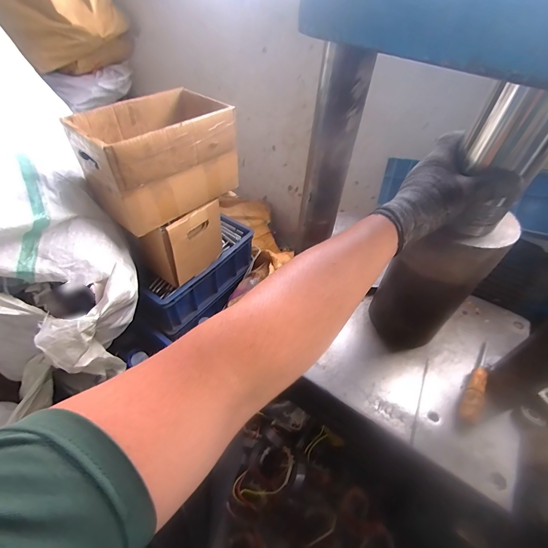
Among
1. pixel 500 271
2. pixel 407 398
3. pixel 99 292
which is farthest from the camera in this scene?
pixel 500 271

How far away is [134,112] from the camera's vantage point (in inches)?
26.81

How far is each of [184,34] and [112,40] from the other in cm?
26.1

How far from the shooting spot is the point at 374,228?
1.064 feet

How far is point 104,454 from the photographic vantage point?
0.164 meters

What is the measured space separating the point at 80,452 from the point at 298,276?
0.183 meters

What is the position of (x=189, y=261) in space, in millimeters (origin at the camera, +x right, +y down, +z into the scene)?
(-226, -35, 800)

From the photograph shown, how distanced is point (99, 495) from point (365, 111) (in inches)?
41.15

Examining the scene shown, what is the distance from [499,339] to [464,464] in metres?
0.267

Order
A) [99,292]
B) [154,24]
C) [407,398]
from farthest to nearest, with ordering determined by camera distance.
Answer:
[154,24] → [99,292] → [407,398]

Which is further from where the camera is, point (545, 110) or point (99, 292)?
point (99, 292)

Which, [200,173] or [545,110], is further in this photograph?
[200,173]

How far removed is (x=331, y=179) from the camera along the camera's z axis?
449 mm

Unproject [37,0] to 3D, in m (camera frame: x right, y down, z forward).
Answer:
(-0.710, -0.819, 0.895)

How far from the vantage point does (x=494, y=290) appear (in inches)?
31.69

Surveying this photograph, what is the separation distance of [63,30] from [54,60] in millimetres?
100

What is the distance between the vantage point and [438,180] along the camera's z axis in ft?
1.104

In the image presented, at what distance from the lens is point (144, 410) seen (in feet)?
0.594

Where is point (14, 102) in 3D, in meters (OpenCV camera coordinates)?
(-0.674, -0.447, 0.775)

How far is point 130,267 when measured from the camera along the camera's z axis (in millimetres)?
693

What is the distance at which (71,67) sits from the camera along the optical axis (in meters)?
1.063

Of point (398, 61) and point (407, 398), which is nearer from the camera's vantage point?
point (407, 398)

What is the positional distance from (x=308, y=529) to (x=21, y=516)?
67.7 centimetres
